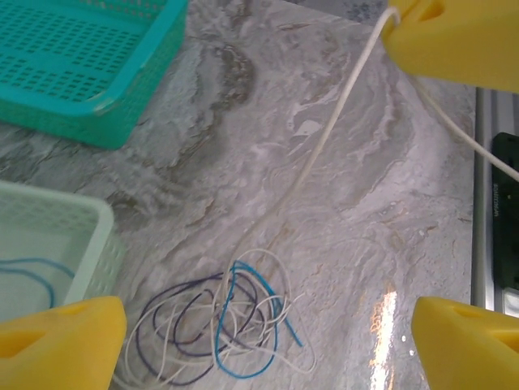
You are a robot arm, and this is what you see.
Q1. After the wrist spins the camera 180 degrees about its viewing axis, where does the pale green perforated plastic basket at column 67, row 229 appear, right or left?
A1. right

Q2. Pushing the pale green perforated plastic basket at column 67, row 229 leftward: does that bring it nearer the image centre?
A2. no

